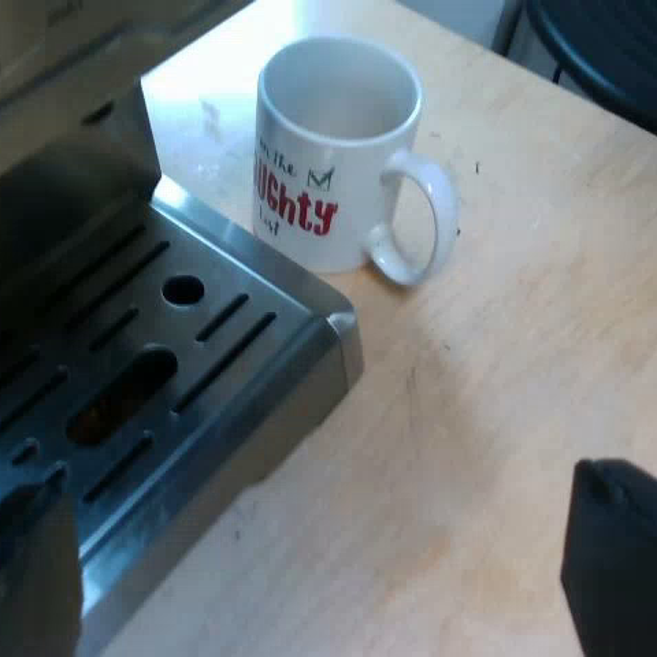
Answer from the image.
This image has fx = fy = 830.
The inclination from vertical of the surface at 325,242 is 7 deg.
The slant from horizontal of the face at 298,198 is 88 deg.
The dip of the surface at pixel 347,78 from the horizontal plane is 79 deg.
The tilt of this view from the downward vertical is 37 deg.
